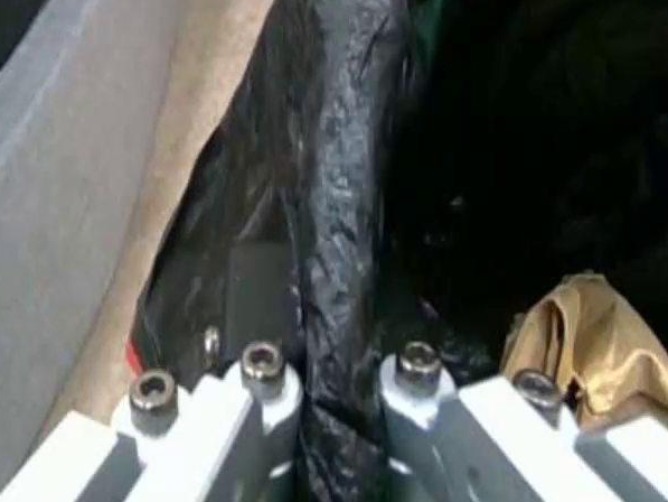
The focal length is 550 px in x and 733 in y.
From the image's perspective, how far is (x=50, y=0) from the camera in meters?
0.44

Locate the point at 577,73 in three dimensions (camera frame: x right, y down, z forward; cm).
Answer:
(8.3, -4.6, 20.1)

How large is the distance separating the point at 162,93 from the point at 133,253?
0.581ft

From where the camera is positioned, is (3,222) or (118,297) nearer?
(3,222)

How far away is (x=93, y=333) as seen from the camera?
479mm

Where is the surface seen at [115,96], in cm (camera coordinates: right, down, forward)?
(-21.2, -11.2, 50.2)

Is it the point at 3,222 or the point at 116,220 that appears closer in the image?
the point at 3,222

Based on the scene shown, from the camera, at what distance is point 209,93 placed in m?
0.65

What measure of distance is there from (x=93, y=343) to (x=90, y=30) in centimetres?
21.1

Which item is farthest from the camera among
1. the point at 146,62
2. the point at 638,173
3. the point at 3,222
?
the point at 146,62

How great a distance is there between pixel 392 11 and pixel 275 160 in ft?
0.11

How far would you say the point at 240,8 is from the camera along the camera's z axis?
2.446 feet

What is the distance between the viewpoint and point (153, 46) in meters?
0.59

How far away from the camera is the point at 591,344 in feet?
0.78

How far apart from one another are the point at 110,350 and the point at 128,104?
7.45 inches

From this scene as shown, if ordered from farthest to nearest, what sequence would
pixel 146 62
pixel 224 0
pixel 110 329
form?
pixel 224 0 > pixel 146 62 > pixel 110 329

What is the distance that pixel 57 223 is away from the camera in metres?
0.42

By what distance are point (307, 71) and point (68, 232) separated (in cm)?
38.6

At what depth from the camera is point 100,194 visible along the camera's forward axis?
0.48m

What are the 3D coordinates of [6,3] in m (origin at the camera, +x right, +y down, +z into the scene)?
(-0.254, -0.144, 0.386)

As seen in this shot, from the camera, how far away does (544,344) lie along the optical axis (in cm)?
23.5

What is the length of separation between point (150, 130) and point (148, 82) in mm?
40

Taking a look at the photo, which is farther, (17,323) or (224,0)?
(224,0)
